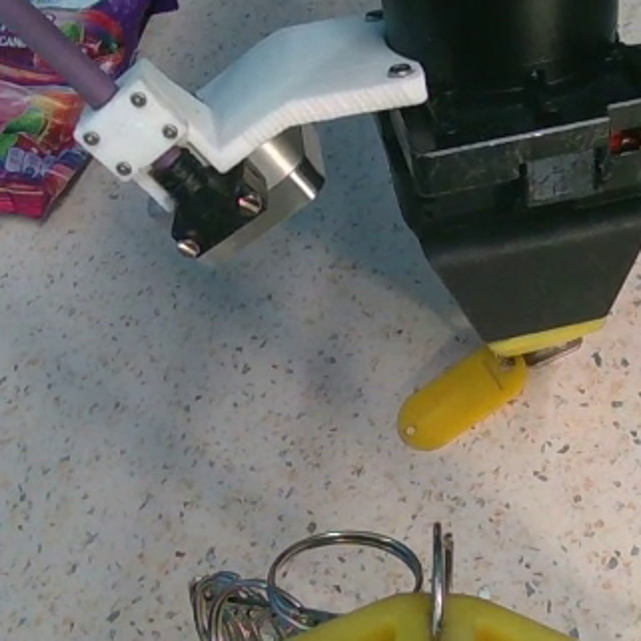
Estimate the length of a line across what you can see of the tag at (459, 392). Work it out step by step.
Real size ≈ 2.1 cm
Edges: (444, 371), (479, 422)
Size in the image = √((479 - 444)² + (422 - 371)²) = 62 px
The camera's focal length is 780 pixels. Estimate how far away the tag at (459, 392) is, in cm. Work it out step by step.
Distance = focal length × real size / size in the image = 780 × 2.1 / 62 = 26.4 cm
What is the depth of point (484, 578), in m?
0.236
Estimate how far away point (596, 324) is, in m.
0.221
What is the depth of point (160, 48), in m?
0.407
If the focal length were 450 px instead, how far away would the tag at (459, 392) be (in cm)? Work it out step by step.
Distance = focal length × real size / size in the image = 450 × 2.1 / 62 = 15.2 cm
